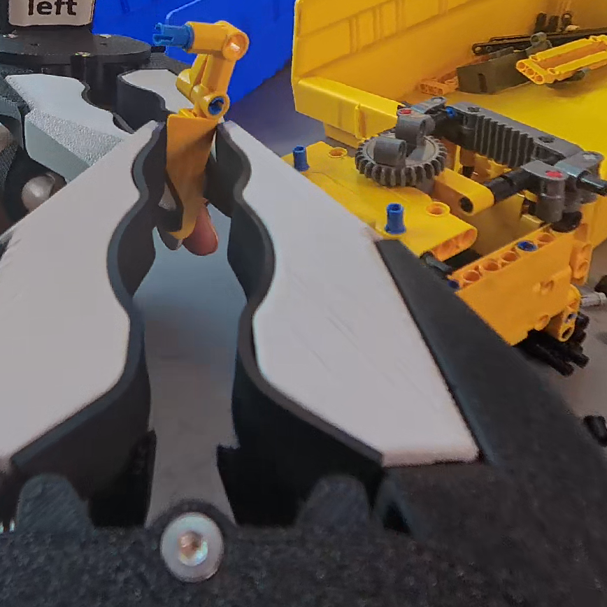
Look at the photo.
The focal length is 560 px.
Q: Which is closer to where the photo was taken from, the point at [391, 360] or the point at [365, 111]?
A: point at [391, 360]
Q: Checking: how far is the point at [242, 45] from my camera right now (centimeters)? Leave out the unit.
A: 12.9
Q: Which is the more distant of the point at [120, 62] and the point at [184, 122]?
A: point at [120, 62]
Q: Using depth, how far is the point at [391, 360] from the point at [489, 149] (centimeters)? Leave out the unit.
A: 16.8
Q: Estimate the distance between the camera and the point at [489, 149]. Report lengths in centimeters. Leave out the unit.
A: 22.3
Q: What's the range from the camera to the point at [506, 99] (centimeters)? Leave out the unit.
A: 41.5
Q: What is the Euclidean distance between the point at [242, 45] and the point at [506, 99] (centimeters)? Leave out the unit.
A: 33.8
